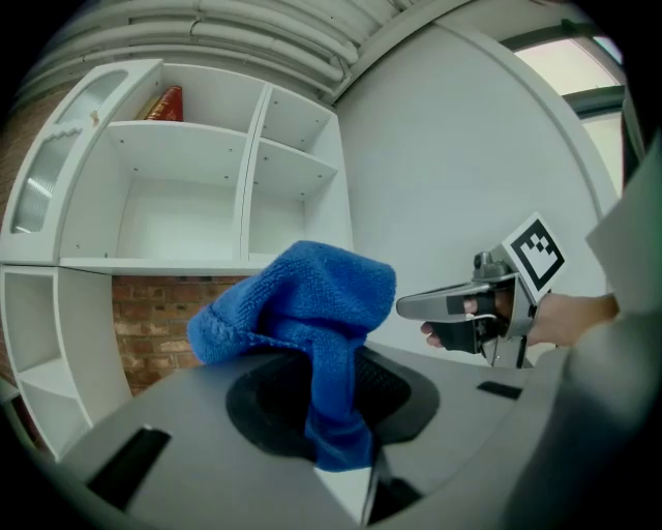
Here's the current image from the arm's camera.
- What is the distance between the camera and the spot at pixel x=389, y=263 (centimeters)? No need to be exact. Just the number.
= 71
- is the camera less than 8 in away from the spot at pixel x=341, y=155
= nope
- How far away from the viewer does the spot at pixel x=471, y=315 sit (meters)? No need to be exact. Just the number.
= 0.12
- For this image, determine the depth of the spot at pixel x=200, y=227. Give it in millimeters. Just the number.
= 406
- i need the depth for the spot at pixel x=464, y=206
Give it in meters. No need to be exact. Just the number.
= 0.45
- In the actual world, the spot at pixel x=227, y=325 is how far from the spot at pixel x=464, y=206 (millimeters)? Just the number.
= 702
